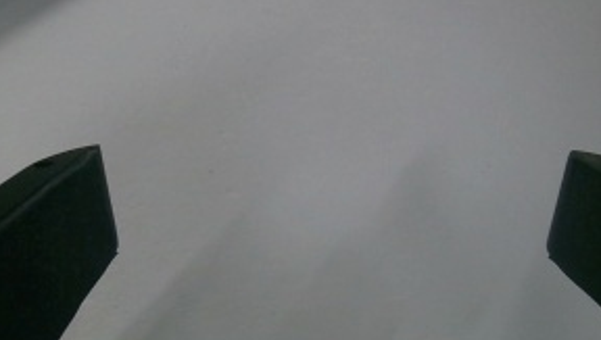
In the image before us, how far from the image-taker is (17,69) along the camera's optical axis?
15.9 centimetres

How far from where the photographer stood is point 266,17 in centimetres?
17.6

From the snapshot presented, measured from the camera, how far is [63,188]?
77mm

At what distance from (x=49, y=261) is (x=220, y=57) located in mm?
109

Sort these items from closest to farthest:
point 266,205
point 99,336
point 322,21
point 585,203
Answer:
point 585,203, point 99,336, point 266,205, point 322,21

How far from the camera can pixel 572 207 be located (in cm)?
8.4

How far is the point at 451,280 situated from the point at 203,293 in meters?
0.070

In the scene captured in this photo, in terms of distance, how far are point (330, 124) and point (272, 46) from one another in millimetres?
40

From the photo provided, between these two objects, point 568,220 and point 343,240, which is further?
point 343,240

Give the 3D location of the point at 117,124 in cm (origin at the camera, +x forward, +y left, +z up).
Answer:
(15.0, 6.0, 1.5)

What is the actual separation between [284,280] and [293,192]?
0.028 metres

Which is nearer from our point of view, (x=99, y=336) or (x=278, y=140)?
(x=99, y=336)

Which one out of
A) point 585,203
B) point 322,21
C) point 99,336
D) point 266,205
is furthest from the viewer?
point 322,21

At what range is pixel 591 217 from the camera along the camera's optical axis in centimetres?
8.0

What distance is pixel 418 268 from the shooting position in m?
0.130

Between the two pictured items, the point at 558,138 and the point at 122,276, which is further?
the point at 558,138

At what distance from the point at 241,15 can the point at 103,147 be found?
73 millimetres

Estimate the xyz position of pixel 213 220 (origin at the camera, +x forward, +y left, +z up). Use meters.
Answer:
(0.135, 0.026, -0.015)

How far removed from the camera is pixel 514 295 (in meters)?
0.128

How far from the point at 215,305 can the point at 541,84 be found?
0.137 m

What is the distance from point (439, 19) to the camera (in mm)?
179

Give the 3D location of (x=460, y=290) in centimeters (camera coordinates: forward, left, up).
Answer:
(12.8, -4.5, -3.4)

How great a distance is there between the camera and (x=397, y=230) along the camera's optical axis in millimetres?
136
